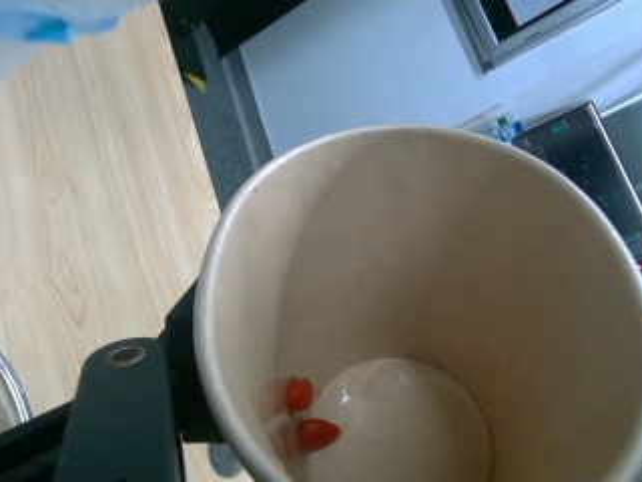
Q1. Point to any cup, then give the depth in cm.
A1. (456, 250), 11.2 centimeters

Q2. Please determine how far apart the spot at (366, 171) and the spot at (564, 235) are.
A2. 4.4 centimeters

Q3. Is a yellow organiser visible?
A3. no

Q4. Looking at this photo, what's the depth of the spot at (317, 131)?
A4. 164.6 centimeters

